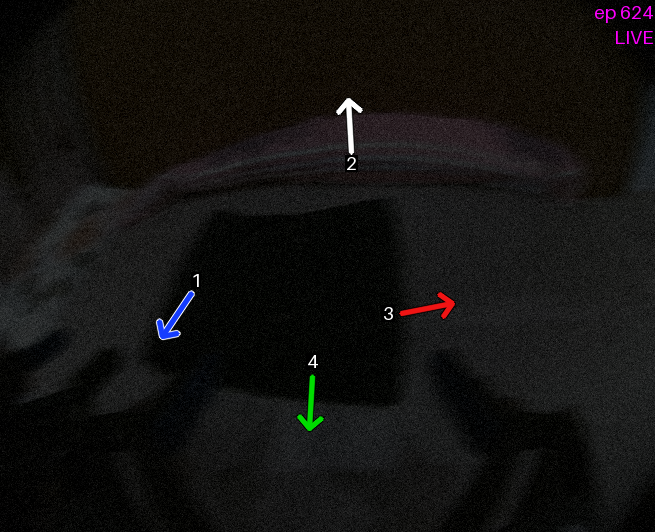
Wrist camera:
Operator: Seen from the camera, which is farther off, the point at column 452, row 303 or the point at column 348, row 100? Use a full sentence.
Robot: For the point at column 452, row 303 versus the point at column 348, row 100, the deeper object is the point at column 348, row 100.
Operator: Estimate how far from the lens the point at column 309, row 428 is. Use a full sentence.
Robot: The point at column 309, row 428 appears at a camera distance of 182 mm.
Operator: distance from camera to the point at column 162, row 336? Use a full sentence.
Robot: The point at column 162, row 336 has a depth from the camera of 217 mm.
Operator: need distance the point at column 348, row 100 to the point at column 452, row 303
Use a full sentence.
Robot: The point at column 348, row 100 and the point at column 452, row 303 are 488 mm apart.
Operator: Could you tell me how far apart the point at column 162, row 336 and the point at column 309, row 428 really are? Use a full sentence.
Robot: The vector from the point at column 162, row 336 to the point at column 309, row 428 has a length of 171 mm.
